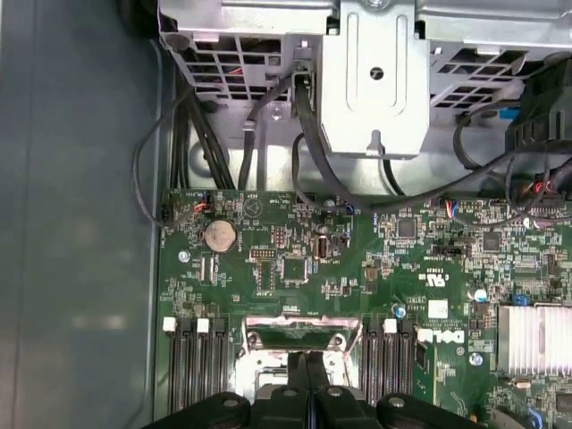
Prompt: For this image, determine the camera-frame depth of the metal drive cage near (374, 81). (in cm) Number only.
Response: 15.6

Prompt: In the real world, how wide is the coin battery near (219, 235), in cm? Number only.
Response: 2.1

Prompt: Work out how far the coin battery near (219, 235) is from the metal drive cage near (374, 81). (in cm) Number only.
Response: 13.0

